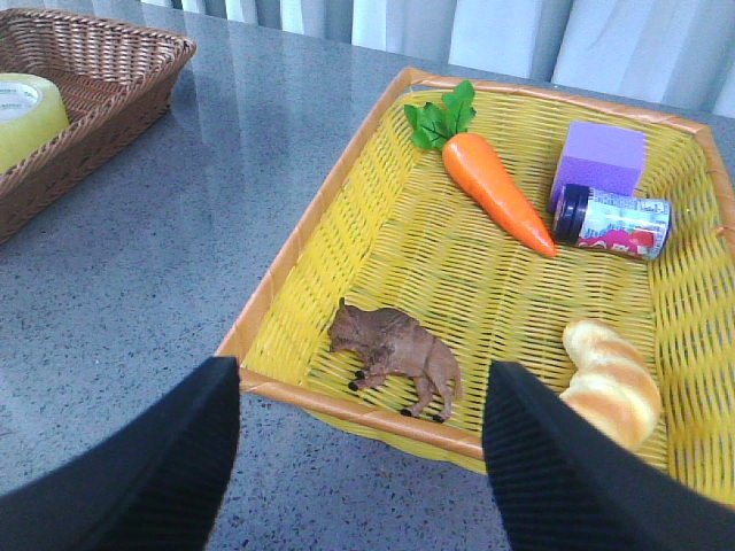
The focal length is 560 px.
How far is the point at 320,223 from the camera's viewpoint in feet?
1.243

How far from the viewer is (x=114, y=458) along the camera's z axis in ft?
0.246

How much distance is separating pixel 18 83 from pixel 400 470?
1.523ft

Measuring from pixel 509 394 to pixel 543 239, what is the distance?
36.7 centimetres

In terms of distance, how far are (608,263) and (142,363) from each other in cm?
35.2

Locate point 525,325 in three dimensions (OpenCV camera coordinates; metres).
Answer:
(0.114, 0.045, 0.399)

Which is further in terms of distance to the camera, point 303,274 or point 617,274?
point 617,274

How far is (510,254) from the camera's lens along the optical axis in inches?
17.87

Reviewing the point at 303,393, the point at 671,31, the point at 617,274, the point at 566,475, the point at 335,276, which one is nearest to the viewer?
the point at 566,475

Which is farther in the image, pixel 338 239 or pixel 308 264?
pixel 338 239

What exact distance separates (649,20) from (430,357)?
0.491 m

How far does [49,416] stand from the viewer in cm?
34.3

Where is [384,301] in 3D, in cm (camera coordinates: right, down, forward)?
(1.5, 2.8, 40.8)

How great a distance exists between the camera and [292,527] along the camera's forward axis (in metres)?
0.303

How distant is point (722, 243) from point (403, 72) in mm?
307

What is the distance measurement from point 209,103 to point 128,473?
59.4 cm

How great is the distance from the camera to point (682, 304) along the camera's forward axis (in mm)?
392

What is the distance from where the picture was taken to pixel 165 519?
77 mm

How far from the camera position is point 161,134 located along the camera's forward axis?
56.2 centimetres

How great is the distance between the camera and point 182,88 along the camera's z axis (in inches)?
24.93

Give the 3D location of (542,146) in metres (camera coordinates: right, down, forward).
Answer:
(0.171, -0.111, 0.543)

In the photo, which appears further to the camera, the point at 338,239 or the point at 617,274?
the point at 617,274

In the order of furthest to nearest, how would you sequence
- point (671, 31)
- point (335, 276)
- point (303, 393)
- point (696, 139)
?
point (671, 31) > point (696, 139) > point (335, 276) > point (303, 393)
